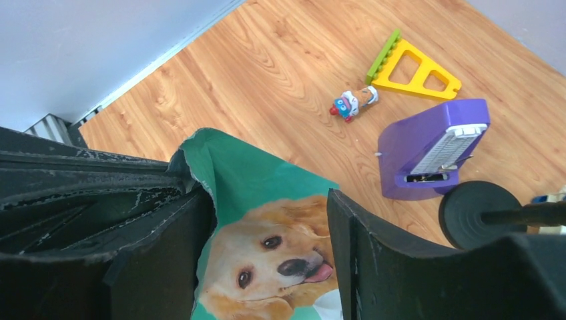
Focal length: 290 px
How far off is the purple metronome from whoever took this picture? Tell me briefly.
I'd estimate 11.5in.
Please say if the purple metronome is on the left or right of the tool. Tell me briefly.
Easy: right.
